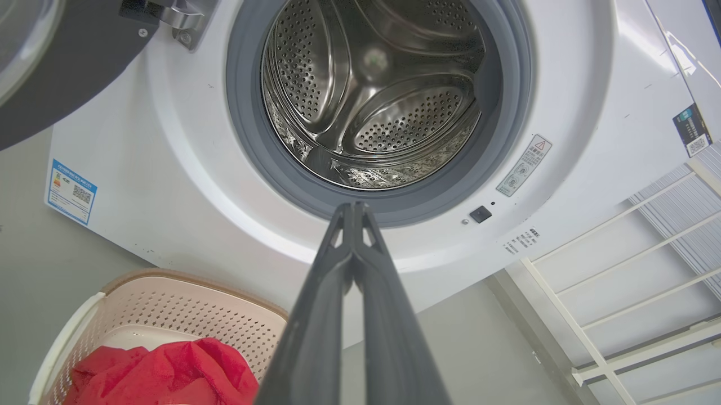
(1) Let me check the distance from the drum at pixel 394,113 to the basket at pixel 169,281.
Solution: 58.4 cm
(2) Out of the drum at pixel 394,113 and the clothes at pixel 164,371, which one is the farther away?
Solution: the drum
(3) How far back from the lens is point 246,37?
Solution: 29.2 cm
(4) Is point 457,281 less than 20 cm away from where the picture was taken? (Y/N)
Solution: N
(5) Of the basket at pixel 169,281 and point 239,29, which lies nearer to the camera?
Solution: point 239,29
